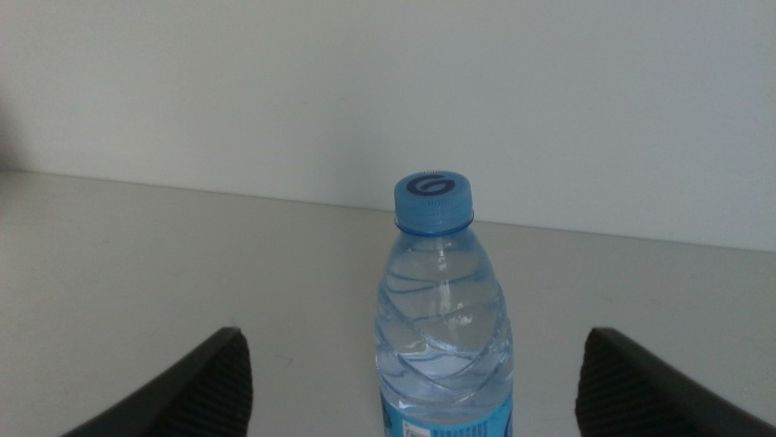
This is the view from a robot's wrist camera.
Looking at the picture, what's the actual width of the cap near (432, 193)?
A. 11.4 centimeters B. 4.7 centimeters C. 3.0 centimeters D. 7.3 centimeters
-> C. 3.0 centimeters
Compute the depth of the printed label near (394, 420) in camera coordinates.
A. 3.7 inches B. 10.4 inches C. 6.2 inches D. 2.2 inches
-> B. 10.4 inches
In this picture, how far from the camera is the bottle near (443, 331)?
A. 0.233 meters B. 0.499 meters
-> A. 0.233 meters
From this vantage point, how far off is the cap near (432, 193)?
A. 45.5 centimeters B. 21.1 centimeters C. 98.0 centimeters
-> B. 21.1 centimeters
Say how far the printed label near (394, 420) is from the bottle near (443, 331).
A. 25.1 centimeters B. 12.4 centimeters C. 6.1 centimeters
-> C. 6.1 centimeters
